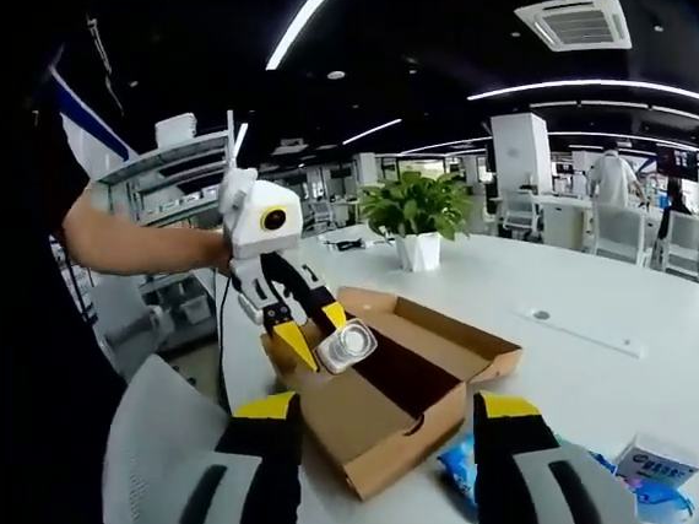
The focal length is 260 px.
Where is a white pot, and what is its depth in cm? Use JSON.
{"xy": [418, 250], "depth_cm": 81.3}
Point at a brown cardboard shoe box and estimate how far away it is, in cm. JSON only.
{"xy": [378, 416], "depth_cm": 32.6}
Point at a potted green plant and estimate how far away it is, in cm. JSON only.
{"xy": [422, 210], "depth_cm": 75.4}
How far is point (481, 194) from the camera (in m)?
5.584
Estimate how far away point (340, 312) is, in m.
0.233
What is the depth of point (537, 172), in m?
4.462
